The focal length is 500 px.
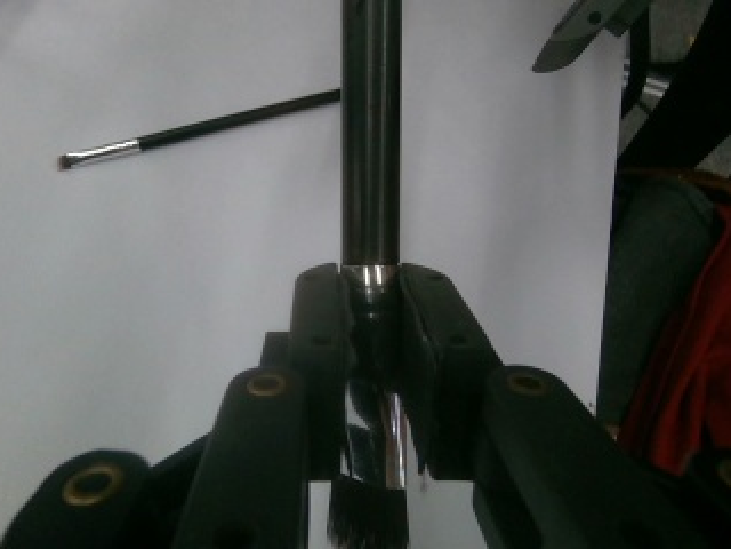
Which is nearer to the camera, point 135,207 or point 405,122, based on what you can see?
point 135,207

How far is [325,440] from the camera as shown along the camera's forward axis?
0.243ft

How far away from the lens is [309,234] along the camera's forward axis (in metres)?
0.217

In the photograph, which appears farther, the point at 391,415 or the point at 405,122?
the point at 405,122

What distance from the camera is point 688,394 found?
10.24 inches

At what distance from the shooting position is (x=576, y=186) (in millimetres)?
255

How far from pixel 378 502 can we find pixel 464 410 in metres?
0.027

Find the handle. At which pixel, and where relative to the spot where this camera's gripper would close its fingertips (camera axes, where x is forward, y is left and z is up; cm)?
(371, 138), offset (-3.2, -0.1, 2.9)

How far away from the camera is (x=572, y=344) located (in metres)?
0.223

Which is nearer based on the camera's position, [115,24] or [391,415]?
[391,415]

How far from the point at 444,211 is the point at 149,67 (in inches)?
6.19

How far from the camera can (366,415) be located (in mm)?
88

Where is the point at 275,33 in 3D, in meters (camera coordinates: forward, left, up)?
(0.251, 0.047, 0.125)

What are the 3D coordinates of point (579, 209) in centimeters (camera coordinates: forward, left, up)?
(25.0, -10.3, 3.2)

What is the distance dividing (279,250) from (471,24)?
175 mm

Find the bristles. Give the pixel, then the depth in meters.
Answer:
(364,515), 0.087 meters

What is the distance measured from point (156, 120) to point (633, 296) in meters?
0.282

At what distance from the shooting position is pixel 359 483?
0.288 feet

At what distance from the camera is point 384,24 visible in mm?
80
